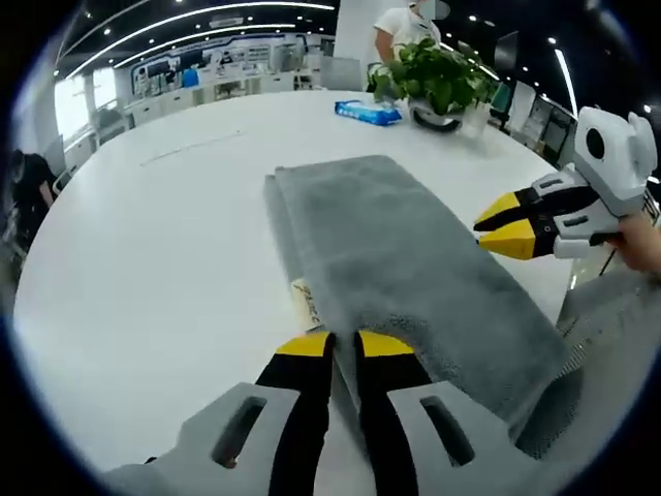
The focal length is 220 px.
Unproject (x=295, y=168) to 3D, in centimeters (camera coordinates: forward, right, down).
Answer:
(27.3, -5.6, -9.4)

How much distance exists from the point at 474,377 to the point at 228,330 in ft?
0.551

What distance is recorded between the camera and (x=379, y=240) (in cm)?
18.7

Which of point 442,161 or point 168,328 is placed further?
point 442,161

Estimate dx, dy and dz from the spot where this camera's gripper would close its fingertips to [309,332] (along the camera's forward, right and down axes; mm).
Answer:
(10, -17, 10)

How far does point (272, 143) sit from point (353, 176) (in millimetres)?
190

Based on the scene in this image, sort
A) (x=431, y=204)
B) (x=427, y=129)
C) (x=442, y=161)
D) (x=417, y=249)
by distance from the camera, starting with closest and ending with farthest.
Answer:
1. (x=417, y=249)
2. (x=431, y=204)
3. (x=442, y=161)
4. (x=427, y=129)

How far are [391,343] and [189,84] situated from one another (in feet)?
11.289

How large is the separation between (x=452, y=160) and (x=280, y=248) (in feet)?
1.313

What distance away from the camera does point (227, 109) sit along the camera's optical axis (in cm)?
56.7

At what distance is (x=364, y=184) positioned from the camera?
0.247 metres

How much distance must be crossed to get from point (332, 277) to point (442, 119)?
0.595 metres

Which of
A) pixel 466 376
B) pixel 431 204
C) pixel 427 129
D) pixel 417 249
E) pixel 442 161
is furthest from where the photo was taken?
pixel 427 129

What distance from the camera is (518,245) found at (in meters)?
0.119

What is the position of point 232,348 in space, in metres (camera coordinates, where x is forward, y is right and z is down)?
(0.122, -0.071, 0.072)

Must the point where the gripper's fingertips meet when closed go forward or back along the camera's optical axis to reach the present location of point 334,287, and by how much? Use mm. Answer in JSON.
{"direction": "forward", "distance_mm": 26}

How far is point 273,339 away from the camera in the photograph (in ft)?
0.432

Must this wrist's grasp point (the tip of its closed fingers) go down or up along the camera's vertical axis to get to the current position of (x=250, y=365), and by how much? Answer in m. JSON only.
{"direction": "down", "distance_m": 0.030}

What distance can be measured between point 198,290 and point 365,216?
0.163 meters

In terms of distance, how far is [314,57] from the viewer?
7.663 feet

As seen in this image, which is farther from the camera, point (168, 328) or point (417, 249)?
point (417, 249)

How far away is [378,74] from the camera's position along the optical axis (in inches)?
20.05

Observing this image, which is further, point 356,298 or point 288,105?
point 288,105

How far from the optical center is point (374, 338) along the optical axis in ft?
0.323

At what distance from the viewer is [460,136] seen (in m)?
0.588

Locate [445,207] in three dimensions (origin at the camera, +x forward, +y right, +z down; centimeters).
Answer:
(23.6, 12.6, -3.9)

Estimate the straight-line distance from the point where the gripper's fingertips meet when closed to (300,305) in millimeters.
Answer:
37
